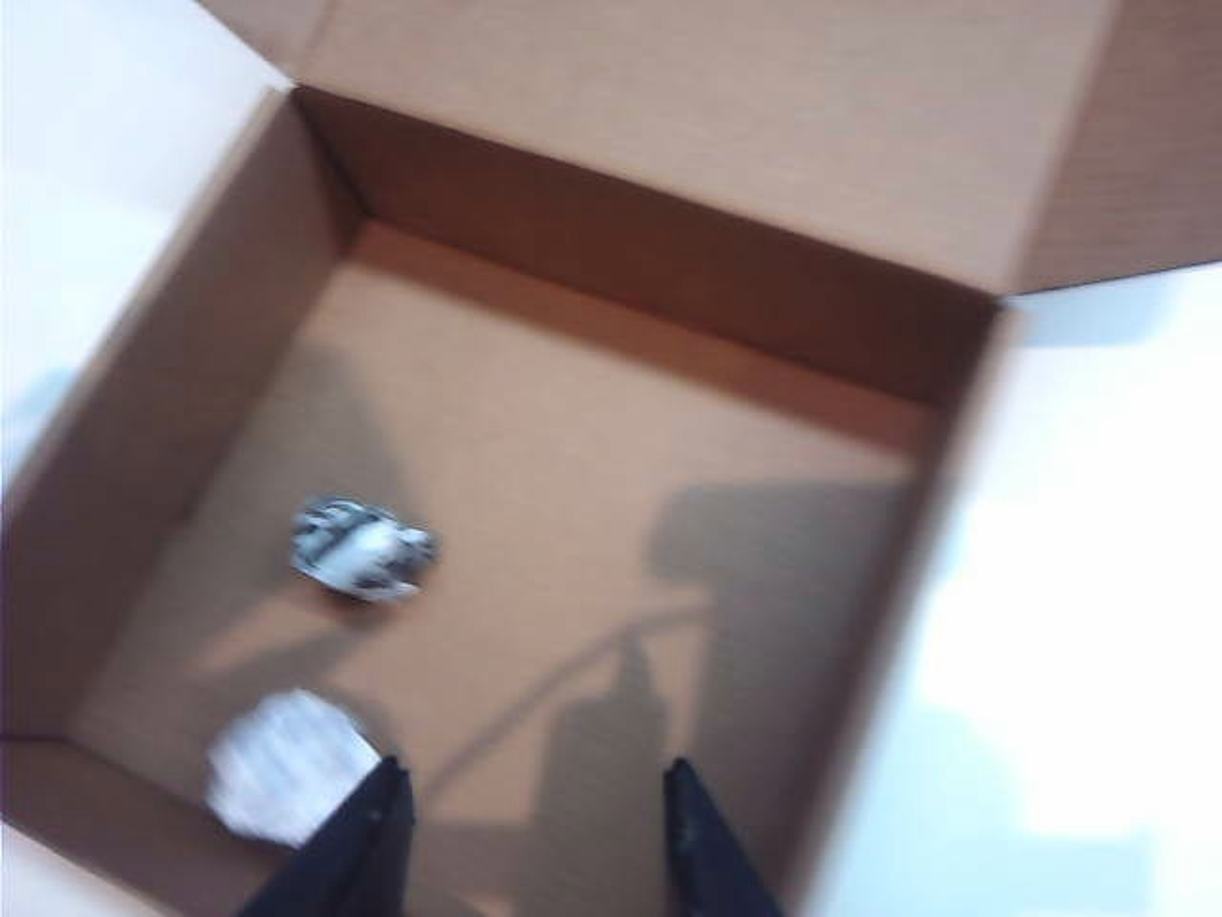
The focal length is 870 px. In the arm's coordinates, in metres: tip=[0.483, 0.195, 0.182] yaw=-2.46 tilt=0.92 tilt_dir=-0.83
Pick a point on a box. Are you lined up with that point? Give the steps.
Box: at (617, 291)
Where the gripper would land if lowered vertically: (633, 794)
Offset right in the image: about -0.006 m
Offset up in the image: about 0.143 m
Image right, in the arm's axes = (cos(yaw), sin(yaw)) = (cos(-2.46), sin(-2.46)) = (-0.777, -0.630)
Image up, in the arm's axes = (-sin(yaw), cos(yaw)) = (0.630, -0.777)
Move = offset right * image right + offset up * image up = -0.006 * (-0.777, -0.630) + 0.143 * (0.630, -0.777) = (0.095, -0.107) m
Goal = tip + move = (0.483, 0.195) + (0.095, -0.107) = (0.578, 0.088) m
Length of the move = sqrt(0.095^2 + (-0.107)^2) = 0.143 m
Lined up (within 0.02 m)? 0.143 >= 0.02, so no
